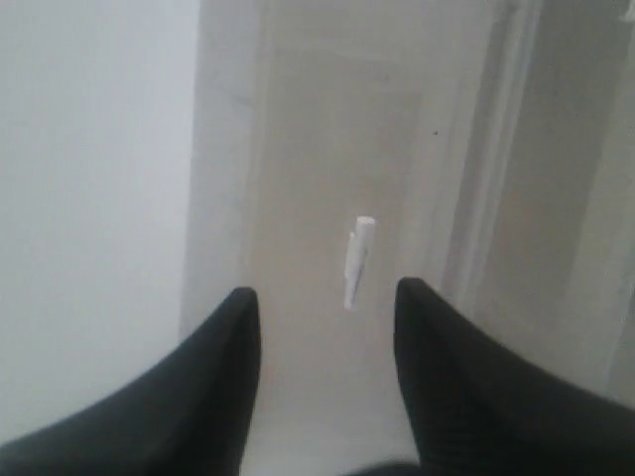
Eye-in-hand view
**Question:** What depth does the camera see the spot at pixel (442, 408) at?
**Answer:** 7.2 centimeters

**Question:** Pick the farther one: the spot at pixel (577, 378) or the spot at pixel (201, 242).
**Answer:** the spot at pixel (577, 378)

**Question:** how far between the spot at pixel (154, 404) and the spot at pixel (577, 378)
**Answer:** 17.6 centimeters

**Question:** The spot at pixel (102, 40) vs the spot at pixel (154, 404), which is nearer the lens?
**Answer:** the spot at pixel (154, 404)

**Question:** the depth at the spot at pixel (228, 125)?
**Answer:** 15.0 centimeters

